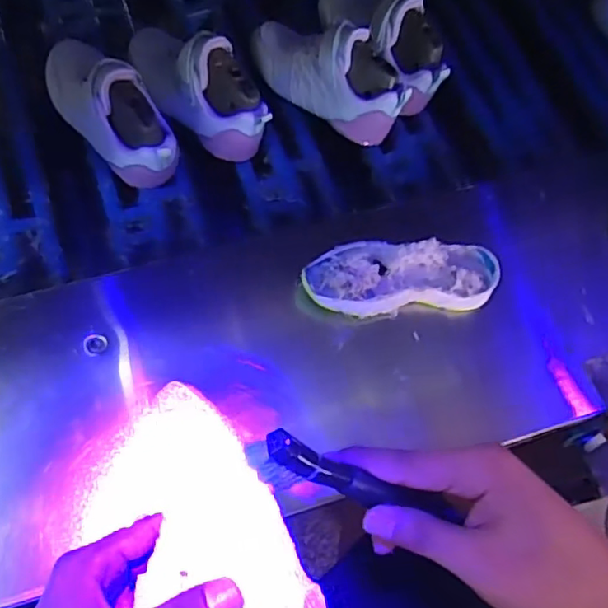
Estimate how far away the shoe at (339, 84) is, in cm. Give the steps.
Edges: (259, 26), (399, 115)
Actual span parallel to the image plane ≈ 17.5 cm
Span in the image = √((399 - 259)² + (115 - 26)²) = 166 px
Focal length ≈ 590 px
Depth = focal length × actual span / span in the image = 590 × 17.5 / 166 = 62.2 cm
